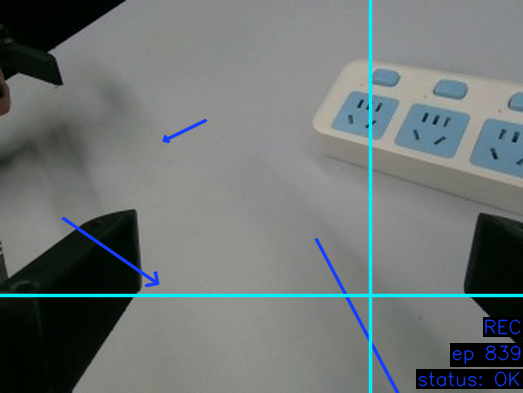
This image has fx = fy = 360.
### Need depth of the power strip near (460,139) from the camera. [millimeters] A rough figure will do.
199 mm

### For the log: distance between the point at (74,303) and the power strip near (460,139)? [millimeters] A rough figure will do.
205 mm

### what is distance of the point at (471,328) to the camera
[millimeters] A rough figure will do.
178 mm

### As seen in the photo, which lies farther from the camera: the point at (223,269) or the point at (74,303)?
the point at (223,269)

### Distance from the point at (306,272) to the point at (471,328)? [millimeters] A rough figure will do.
91 mm

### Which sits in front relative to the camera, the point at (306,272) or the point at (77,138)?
the point at (306,272)

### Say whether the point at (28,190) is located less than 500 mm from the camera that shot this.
yes

